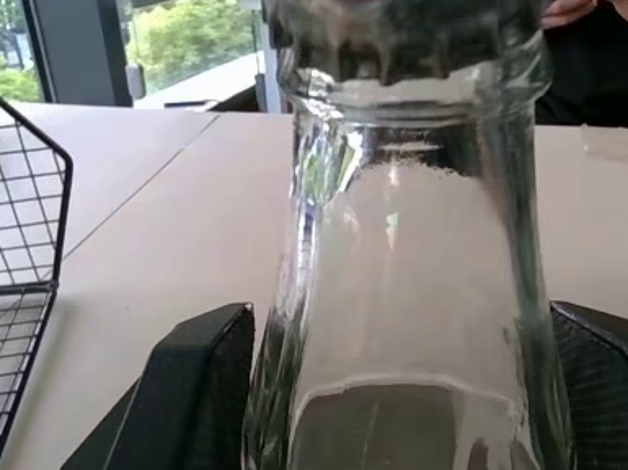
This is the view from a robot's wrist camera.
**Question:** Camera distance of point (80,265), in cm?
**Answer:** 34.3 cm.

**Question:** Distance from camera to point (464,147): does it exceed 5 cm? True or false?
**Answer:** True.

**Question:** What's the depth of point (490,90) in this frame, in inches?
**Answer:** Its depth is about 2.6 in.

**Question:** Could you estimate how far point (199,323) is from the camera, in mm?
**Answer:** About 89 mm from the camera.

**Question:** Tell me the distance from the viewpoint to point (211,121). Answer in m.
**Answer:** Depth: 0.578 m.

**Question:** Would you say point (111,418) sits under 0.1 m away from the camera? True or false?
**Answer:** True.

